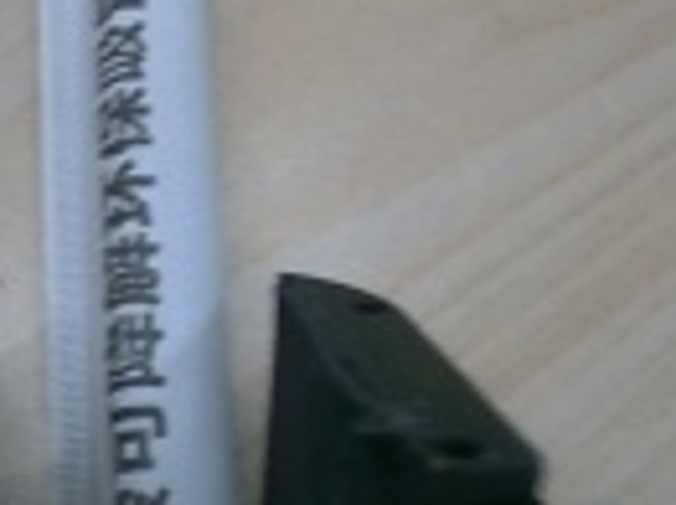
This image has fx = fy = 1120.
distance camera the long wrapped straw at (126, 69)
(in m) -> 0.125 metres
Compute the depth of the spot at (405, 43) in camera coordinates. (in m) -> 0.141 metres
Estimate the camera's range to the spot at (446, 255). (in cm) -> 13.0 centimetres
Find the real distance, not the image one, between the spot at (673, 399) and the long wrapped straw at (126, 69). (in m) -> 0.068 metres
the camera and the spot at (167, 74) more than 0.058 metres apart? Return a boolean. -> True
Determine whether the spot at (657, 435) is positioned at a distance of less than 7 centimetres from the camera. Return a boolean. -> False
